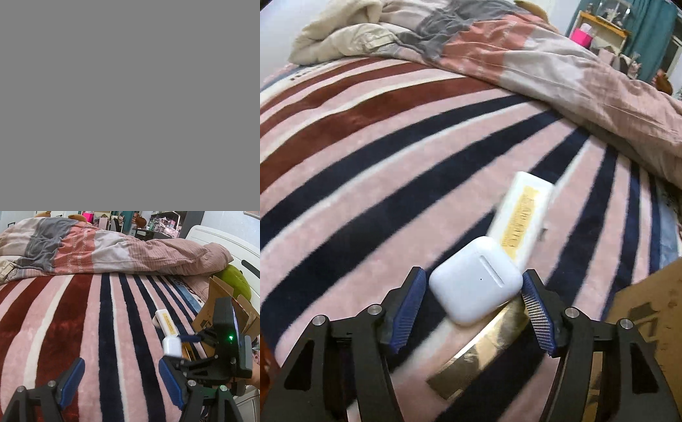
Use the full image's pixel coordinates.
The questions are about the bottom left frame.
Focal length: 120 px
### Range to point (31, 366)?
Looks like 13.4 cm.

### For the open cardboard box at (206, 311) and the case at (171, 346), how much farther from the camera is the first?
5.4 cm, approximately.

### I'm trying to tell which is farther from the camera, the rumpled duvet at (103, 247) or point (223, 289).
The rumpled duvet at (103, 247) is further.

### What's the camera depth reading for point (56, 294)?
It's about 28.7 cm away.

### what's the real distance point (86, 327) to the open cardboard box at (206, 311)
roughly 31.4 cm

### What's the camera depth reading for point (30, 279)?
Looks like 31.5 cm.

### Distance of point (196, 283) from the lens?
Its depth is about 59.4 cm.

